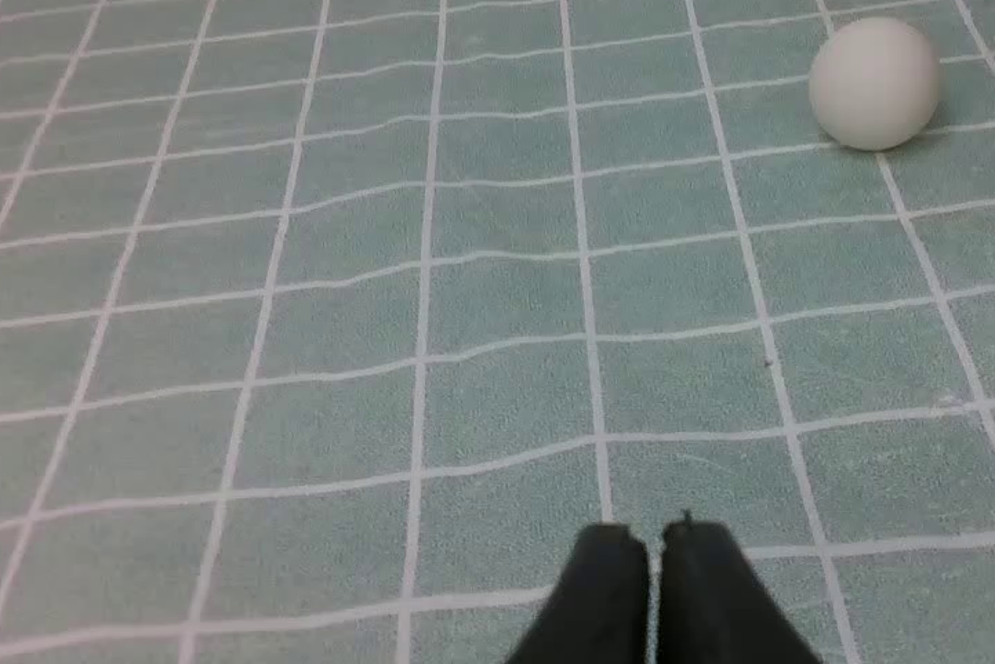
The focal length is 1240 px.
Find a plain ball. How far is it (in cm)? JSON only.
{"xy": [874, 72], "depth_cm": 37.1}
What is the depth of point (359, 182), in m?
0.407
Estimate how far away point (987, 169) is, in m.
0.380
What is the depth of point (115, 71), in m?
0.477
